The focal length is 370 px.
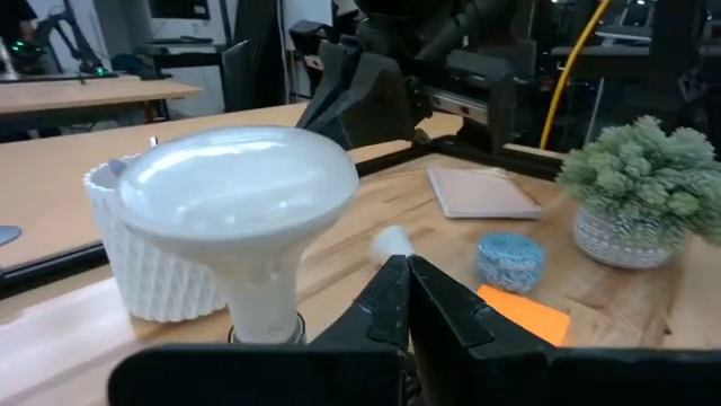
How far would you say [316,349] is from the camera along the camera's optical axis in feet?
0.115

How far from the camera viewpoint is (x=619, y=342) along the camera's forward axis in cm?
28.6

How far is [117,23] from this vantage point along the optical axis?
3.232 m

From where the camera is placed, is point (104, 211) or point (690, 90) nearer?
point (104, 211)

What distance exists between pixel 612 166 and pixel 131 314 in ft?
1.489

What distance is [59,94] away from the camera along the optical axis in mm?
2032

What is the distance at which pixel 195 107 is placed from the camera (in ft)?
10.894

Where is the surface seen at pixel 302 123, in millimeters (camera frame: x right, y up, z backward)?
(-38, 51, -224)

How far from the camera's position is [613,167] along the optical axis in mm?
335

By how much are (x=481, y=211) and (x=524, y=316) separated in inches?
8.12

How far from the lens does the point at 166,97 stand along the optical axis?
216.7 centimetres

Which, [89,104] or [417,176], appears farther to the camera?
[89,104]

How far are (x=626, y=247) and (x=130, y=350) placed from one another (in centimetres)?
44.5

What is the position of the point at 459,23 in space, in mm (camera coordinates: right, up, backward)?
(62, 119, -235)

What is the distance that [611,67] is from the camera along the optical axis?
33.95 inches

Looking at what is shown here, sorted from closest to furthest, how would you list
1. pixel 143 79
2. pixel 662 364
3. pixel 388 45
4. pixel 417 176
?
pixel 662 364, pixel 388 45, pixel 417 176, pixel 143 79

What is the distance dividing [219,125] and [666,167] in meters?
1.011
